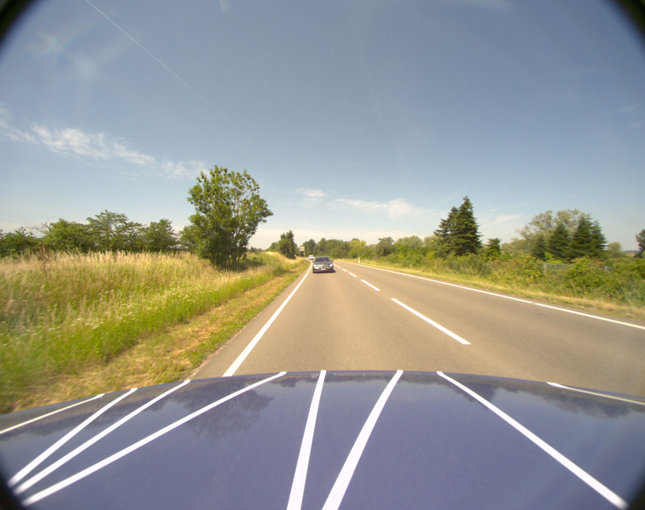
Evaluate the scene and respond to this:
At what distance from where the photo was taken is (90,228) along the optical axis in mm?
28706

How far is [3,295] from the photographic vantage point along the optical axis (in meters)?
4.81

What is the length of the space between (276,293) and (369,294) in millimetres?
4194

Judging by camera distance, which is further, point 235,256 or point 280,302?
point 235,256

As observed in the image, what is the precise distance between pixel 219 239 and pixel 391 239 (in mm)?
57712

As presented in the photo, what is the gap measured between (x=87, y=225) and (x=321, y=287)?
35394 millimetres

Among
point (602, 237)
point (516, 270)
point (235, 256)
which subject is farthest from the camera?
point (602, 237)

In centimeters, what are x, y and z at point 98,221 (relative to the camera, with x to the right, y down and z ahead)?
(-2849, -453, 2861)

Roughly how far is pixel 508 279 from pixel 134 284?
1760cm

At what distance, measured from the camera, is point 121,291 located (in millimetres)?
6956

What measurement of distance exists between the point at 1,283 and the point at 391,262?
32160 mm

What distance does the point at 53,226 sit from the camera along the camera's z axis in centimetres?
2716

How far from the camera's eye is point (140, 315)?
5160 mm

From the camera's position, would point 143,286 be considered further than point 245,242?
No

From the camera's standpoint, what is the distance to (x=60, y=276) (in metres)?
6.11

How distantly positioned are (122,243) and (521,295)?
39276 mm

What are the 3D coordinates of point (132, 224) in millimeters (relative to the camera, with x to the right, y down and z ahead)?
(-26977, -4636, 31857)

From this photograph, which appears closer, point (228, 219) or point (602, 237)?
point (228, 219)

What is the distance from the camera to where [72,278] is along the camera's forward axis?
6205 millimetres

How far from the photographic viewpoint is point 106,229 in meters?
29.2

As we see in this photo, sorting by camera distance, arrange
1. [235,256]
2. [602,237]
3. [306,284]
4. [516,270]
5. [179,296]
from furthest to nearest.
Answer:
[602,237], [235,256], [516,270], [306,284], [179,296]

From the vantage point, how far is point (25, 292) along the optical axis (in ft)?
17.1

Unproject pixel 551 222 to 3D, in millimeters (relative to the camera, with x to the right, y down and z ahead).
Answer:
(73303, -11288, 72887)
